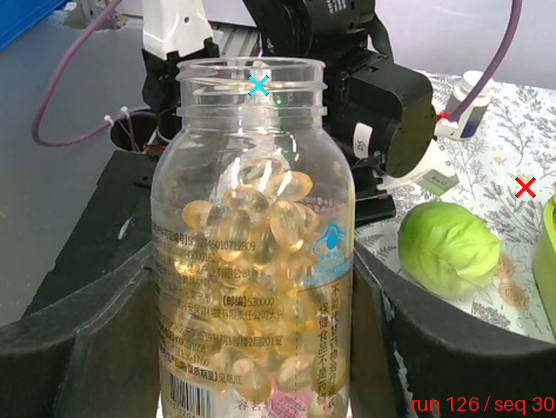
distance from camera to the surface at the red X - 24 in
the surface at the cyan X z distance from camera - 4 in
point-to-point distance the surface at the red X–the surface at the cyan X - 24 in
